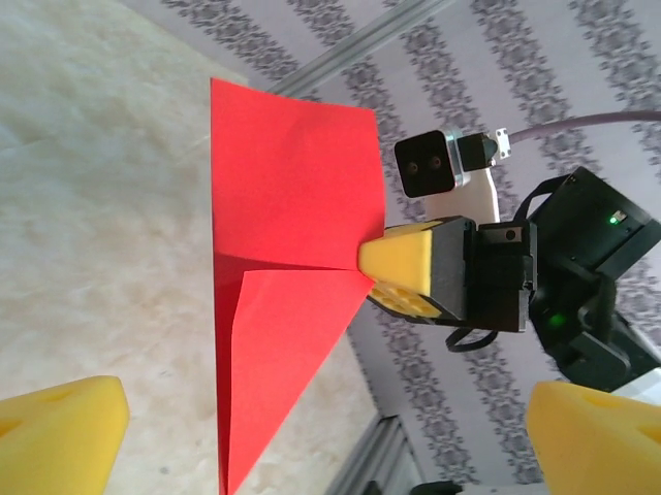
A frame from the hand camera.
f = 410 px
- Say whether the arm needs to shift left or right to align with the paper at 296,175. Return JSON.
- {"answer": "left"}
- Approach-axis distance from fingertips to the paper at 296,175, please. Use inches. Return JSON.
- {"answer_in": 4.5}
